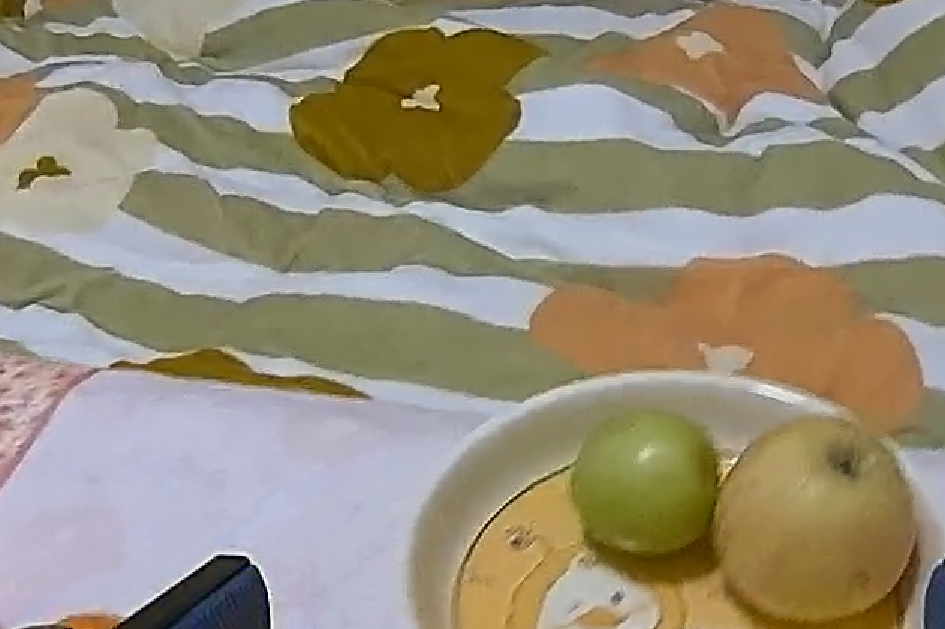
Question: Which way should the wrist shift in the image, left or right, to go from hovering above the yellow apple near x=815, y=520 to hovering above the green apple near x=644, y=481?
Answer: left

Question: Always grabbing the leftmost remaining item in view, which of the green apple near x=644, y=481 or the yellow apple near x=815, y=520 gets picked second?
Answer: the yellow apple

